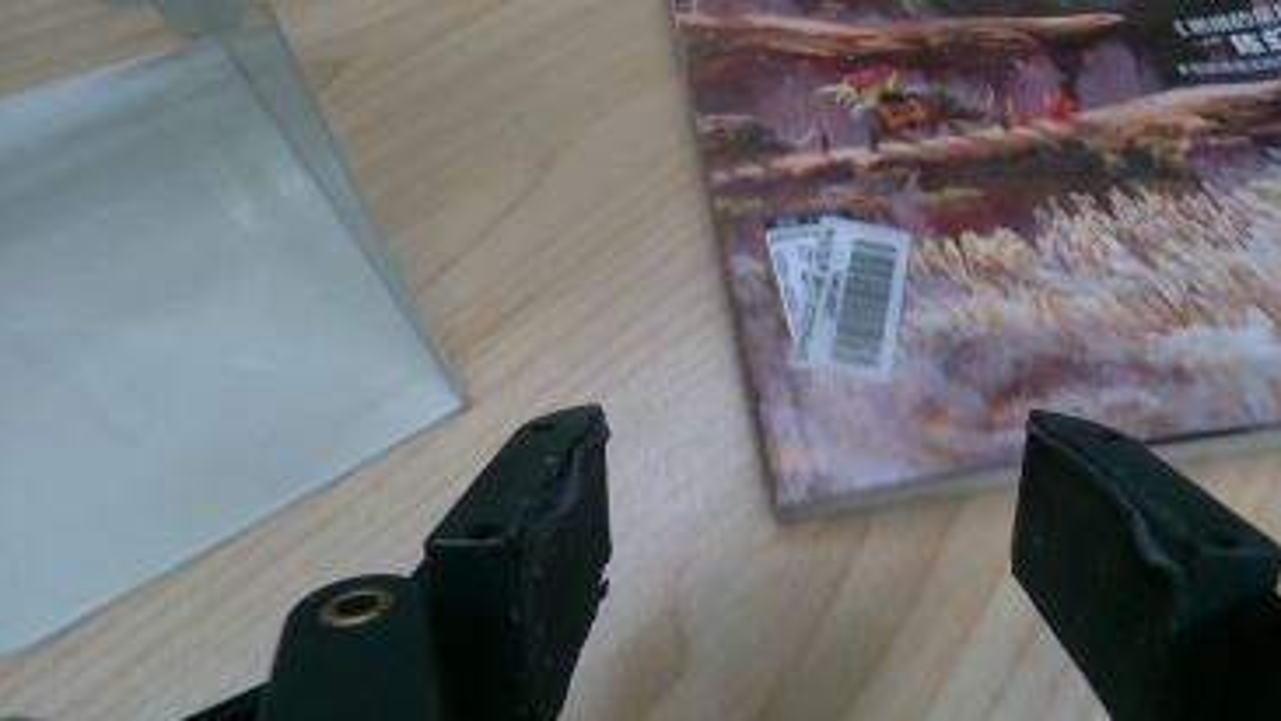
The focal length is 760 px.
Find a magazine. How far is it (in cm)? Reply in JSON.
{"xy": [1062, 215], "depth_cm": 16.9}
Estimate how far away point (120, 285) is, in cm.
15.1
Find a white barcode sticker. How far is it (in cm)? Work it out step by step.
Pixel: (859, 260)
Opposite edges: (805, 290), (902, 306)
Apparent span = √((902 − 805)² + (306 − 290)²) = 98 px
True span ≈ 2.0 cm
Distance = focal length × true span ÷ apparent span = 760 × 2.0 ÷ 98 = 15.5 cm
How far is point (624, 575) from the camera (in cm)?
12.9
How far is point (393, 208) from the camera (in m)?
0.169
